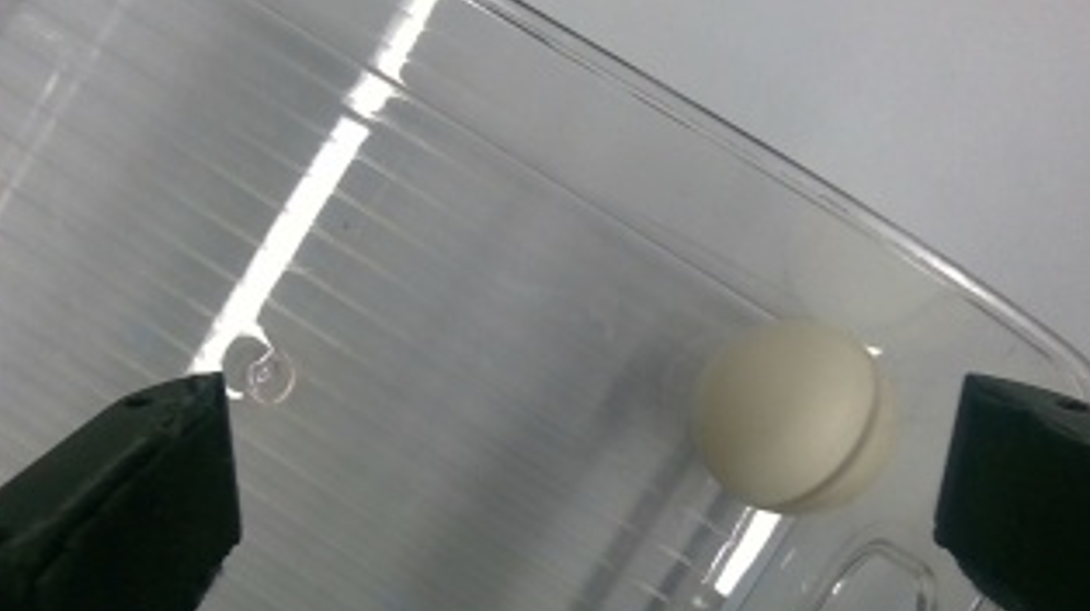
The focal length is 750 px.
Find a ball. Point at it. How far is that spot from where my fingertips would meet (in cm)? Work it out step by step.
Where the fingertips would meet: at (589, 397), depth ≈ 11.2 cm
Ball: at (789, 414), depth ≈ 13.5 cm
Forward = object depth - fingertip depth = 13.5 - 11.2 = 2.3 cm
Right of the fingertips ≈ 3.8 cm
Down from the fingertips ≈ 0.5 cm
Straight-line distance = √(forward² + right² + down²) = √(2.3² + 3.8² + 0.5²) = 4.5 cm
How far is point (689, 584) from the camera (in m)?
0.178
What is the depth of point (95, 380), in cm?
18.3
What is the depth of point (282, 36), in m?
0.180
